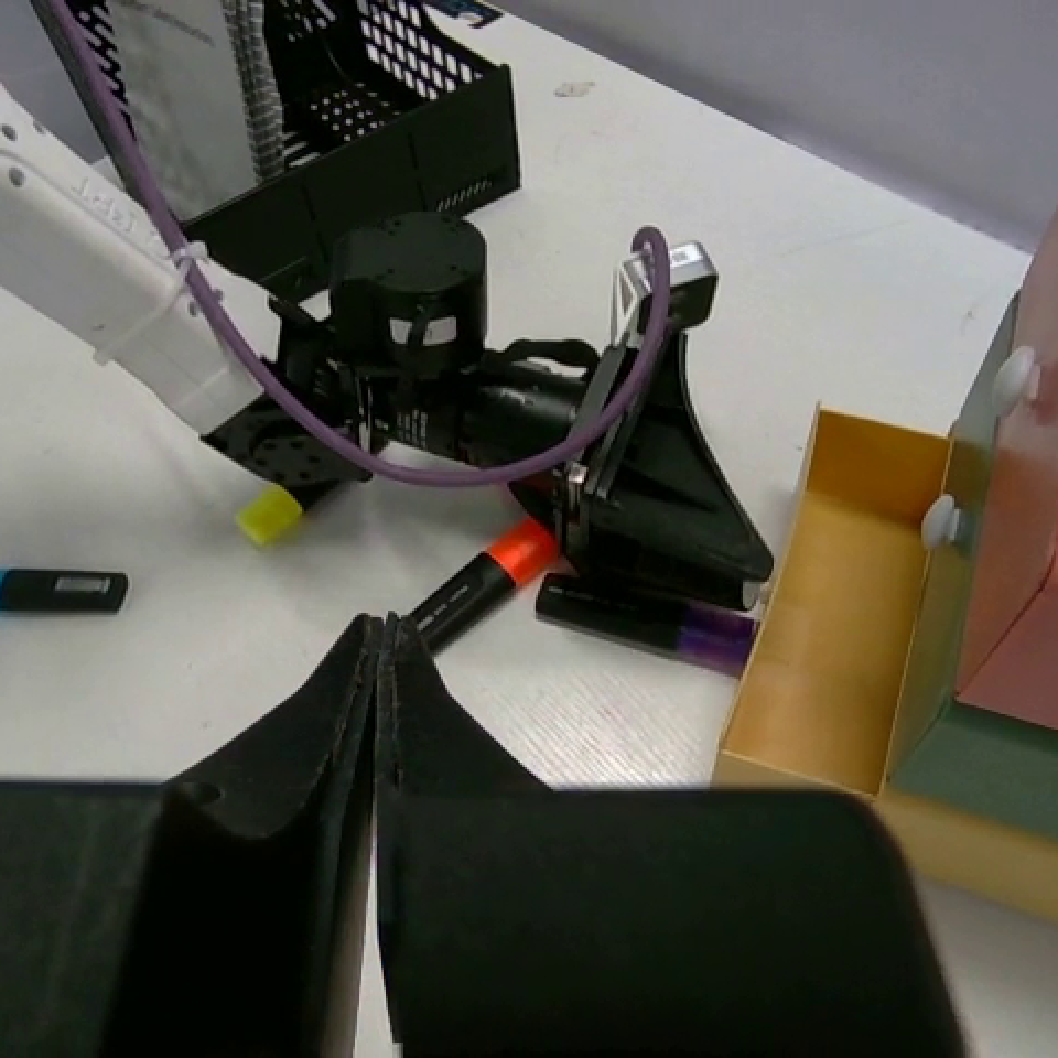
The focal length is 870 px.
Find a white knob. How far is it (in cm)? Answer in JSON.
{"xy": [1017, 384], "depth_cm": 24.9}
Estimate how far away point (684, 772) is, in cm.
39.1
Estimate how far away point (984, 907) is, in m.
0.341
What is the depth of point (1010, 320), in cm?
32.2
